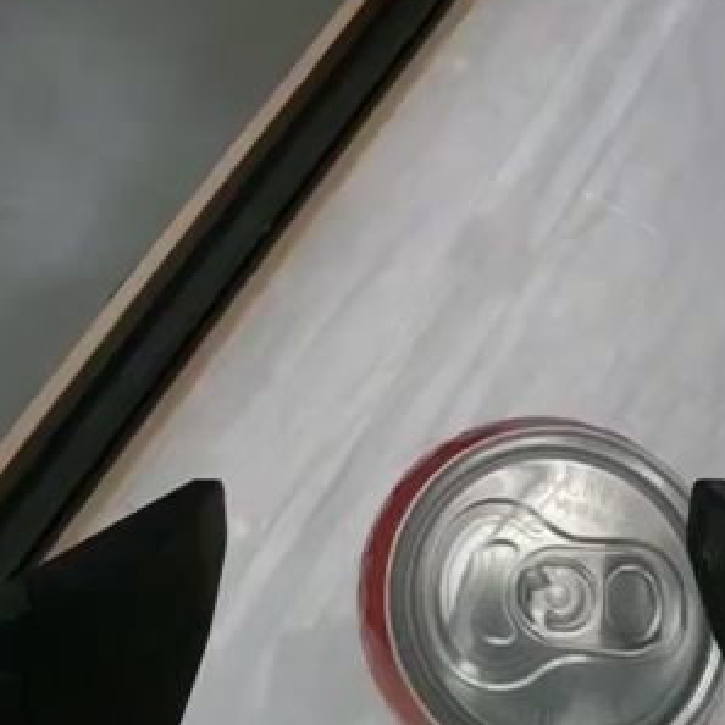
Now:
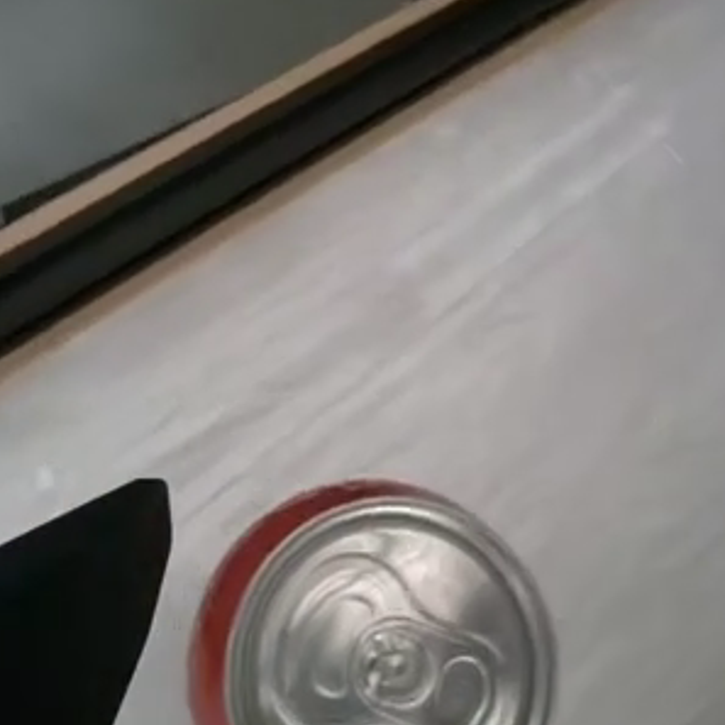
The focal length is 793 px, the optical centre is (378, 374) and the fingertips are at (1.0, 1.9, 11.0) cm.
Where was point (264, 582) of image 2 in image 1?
[402, 554]
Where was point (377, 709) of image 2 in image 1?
[551, 642]
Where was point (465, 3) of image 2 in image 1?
out of view
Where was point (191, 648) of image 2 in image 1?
[361, 633]
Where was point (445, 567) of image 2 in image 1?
[575, 485]
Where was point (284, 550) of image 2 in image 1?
[411, 518]
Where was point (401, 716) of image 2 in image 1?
[578, 642]
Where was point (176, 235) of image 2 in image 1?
[241, 268]
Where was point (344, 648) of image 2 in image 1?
[499, 593]
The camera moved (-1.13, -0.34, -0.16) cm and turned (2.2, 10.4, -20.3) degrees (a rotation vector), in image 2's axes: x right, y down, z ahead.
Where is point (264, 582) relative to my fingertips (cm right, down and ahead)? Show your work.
In image 1: (402, 554)
Lens distortion: small
With the camera's turn undone = (402, 554) rotated by (-2.2, -10.4, 20.3) degrees = (188, 561)
Shift in x = 188 - 264 = -76 px
Pixels from centre = 188 - 378 = -190 px
Depth = (focal length * move right - pixels from centre * move ahead) / shift = (793 * (-1.13) - (-190) * (-0.16)) / (-76) = (-896.09 - 30.4) / (-76) = -926.49 / (-76) = 12.2 cm
Right of the camera = (x - centre x) * depth / focal length = (264 - 378) * 12.2 / 793 = -1.8 cm
Down from the camera = (y - centre y) * depth / focal length = (582 - 374) * 12.2 / 793 = 3.2 cm
From the fingertips = (right, down, depth) - fingertips = (-1.8, 3.2, 12.2) - (1.0, 1.9, 11.0) = (-2.8, 1.3, 1.2) cm
If I closed now, would that point be between the fingertips? maybe
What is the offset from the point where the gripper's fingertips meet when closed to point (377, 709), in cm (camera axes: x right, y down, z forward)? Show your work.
In image 1: (551, 642)
Lens distortion: small
With the camera's turn undone = (551, 642) rotated by (-2.2, -10.4, 20.3) degrees = (300, 691)
Shift in x = 300 - 377 = -77 px
Pixels from centre = 300 - 378 = -78 px
Depth = (focal length * move right - pixels from centre * move ahead) / shift = (793 * (-1.13) - (-78) * (-0.16)) / (-77) = (-896.09 - 12.48) / (-77) = -908.57 / (-77) = 11.8 cm
Right of the camera = (x - centre x) * depth / focal length = (377 - 378) * 11.8 / 793 = 0.0 cm
Down from the camera = (y - centre y) * depth / focal length = (709 - 374) * 11.8 / 793 = 5.0 cm
From the fingertips = (right, down, depth) - fingertips = (0.0, 5.0, 11.8) - (1.0, 1.9, 11.0) = (-1.0, 3.1, 0.8) cm
If I closed now, would that point be between the fingertips? no
